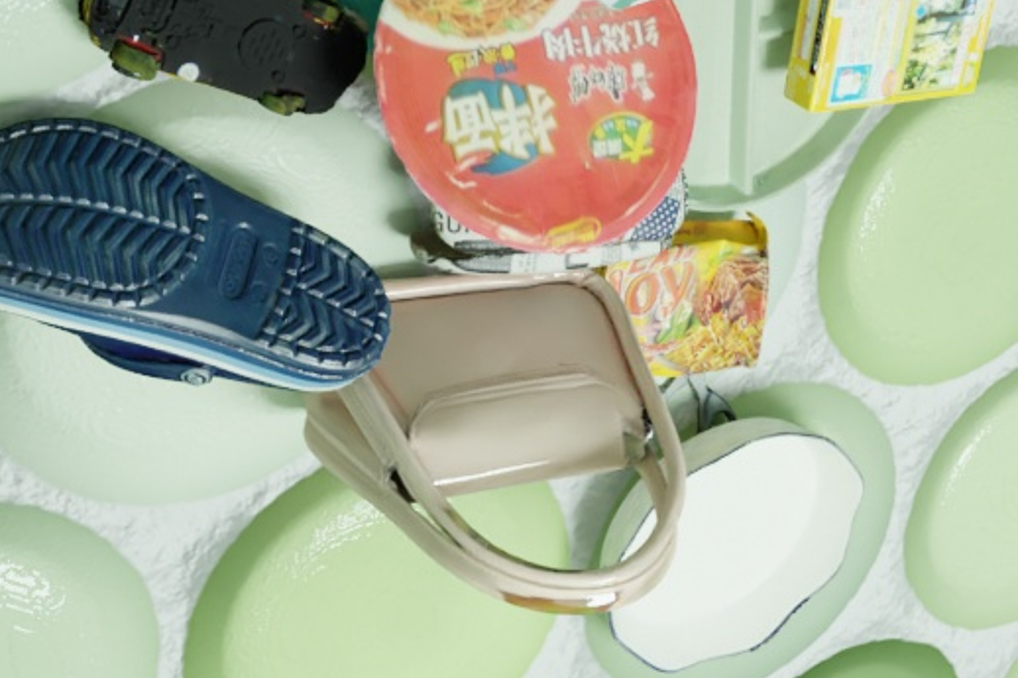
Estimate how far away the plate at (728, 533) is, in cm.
124.5
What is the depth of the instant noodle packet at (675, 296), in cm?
114.7
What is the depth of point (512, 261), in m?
1.018
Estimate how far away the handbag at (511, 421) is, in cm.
100.7
